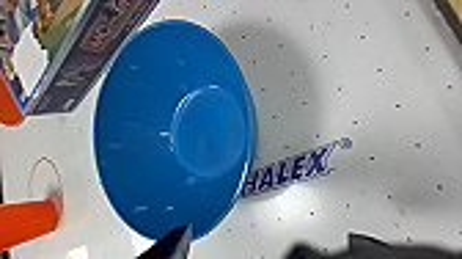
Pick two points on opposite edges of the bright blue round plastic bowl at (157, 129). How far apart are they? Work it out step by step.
Real span ≈ 14.4 cm
Edge pixels: (94, 129), (251, 129)
Apparent span = 251 − 94 = 157 px
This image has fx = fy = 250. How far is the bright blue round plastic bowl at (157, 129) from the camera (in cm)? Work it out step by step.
Distance = focal length × real span / apparent span = 250 × 14.4 / 157 = 22.9 cm
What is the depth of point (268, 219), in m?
0.196
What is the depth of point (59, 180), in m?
0.401
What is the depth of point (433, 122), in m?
0.141
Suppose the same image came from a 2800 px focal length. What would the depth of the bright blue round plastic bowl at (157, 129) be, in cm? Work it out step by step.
Distance = focal length × real span / apparent span = 2800 × 14.4 / 157 = 256.8 cm
